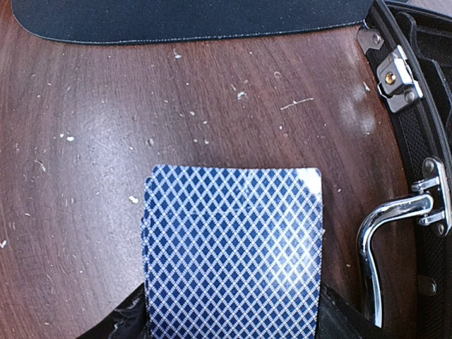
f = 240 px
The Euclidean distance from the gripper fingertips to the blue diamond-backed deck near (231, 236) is 3.5 cm.
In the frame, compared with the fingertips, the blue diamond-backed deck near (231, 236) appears higher.
